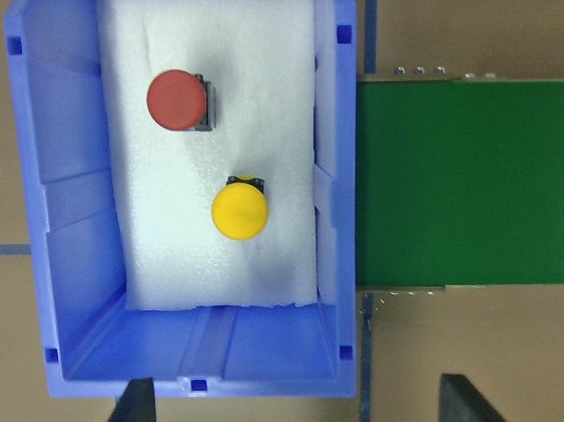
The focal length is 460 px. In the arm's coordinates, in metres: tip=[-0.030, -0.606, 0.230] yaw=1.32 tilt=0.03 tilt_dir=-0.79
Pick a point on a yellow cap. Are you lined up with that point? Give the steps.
Yellow cap: at (239, 208)
Where the gripper would land: (278, 257)
Gap right in the image: about -0.027 m
Gap up in the image: about 0.045 m
Image right, in the arm's axes = (cos(yaw), sin(yaw)) = (cos(1.32), sin(1.32)) = (0.248, 0.969)
Image up, in the arm's axes = (-sin(yaw), cos(yaw)) = (-0.969, 0.248)
Move = gap right * image right + gap up * image up = -0.027 * (0.248, 0.969) + 0.045 * (-0.969, 0.248) = (-0.050, -0.015) m
Goal = tip + move = (-0.030, -0.606) + (-0.050, -0.015) = (-0.080, -0.621) m
Length of the move = sqrt((-0.050)^2 + (-0.015)^2) = 0.052 m
Lined up (within 0.02 m)? 0.052 >= 0.02, so no
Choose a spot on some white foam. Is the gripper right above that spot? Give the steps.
White foam: at (246, 38)
Where the gripper would land: (278, 257)
Gap right in the image: about -0.022 m
Gap up in the image: about 0.165 m
Image right, in the arm's axes = (cos(yaw), sin(yaw)) = (cos(1.32), sin(1.32)) = (0.248, 0.969)
Image up, in the arm's axes = (-sin(yaw), cos(yaw)) = (-0.969, 0.248)
Move = gap right * image right + gap up * image up = -0.022 * (0.248, 0.969) + 0.165 * (-0.969, 0.248) = (-0.165, 0.020) m
Goal = tip + move = (-0.030, -0.606) + (-0.165, 0.020) = (-0.195, -0.586) m
Length of the move = sqrt((-0.165)^2 + 0.020^2) = 0.166 m
Lined up (within 0.02 m)? 0.166 >= 0.02, so no
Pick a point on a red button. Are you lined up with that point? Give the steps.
Red button: at (175, 93)
Where the gripper would land: (278, 257)
Gap right in the image: about -0.061 m
Gap up in the image: about 0.118 m
Image right, in the arm's axes = (cos(yaw), sin(yaw)) = (cos(1.32), sin(1.32)) = (0.248, 0.969)
Image up, in the arm's axes = (-sin(yaw), cos(yaw)) = (-0.969, 0.248)
Move = gap right * image right + gap up * image up = -0.061 * (0.248, 0.969) + 0.118 * (-0.969, 0.248) = (-0.129, -0.030) m
Goal = tip + move = (-0.030, -0.606) + (-0.129, -0.030) = (-0.159, -0.636) m
Length of the move = sqrt((-0.129)^2 + (-0.030)^2) = 0.132 m
Lined up (within 0.02 m)? 0.132 >= 0.02, so no
